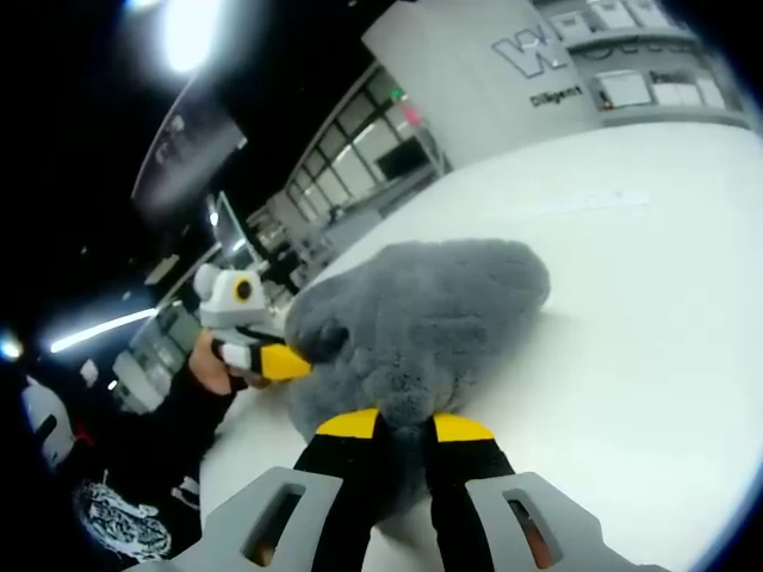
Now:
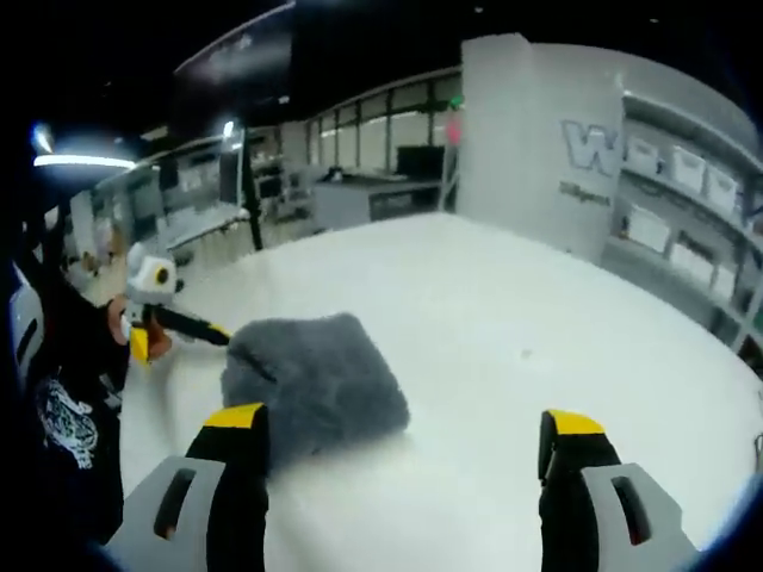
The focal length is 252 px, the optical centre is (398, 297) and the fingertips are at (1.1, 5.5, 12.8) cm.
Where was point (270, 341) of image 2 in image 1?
[344, 302]
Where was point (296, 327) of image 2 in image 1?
[360, 271]
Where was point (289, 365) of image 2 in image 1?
[378, 312]
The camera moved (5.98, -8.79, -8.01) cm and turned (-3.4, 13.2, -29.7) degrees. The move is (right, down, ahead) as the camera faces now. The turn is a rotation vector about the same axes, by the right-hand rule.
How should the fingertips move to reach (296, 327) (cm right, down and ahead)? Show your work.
Same point in image 1: (360, 271)
Lens distortion: small
With the camera's turn undone = (360, 271) rotated by (3.4, -13.2, 29.7) degrees = (323, 223)
Parallax in y = 223 − 327 = -104 px
Pixels from centre = 223 − 297 = -74 px
Depth = (focal length × move down − pixels from centre × move ahead) / parallax = (252 × (-8.79) − (-74) × (-8.01)) / (-104) = (-2215.08 − 592.74) / (-104) = -2807.82 / (-104) = 27.0 cm
Right of the camera ≈ -11.7 cm
Down from the camera ≈ 3.4 cm
Offset = (right, down, depth) − fingertips = (-11.7, 3.4, 27.0) − (1.1, 5.5, 12.8) = (-12.8, -2.1, 14.2) cm
Between the fingers? no
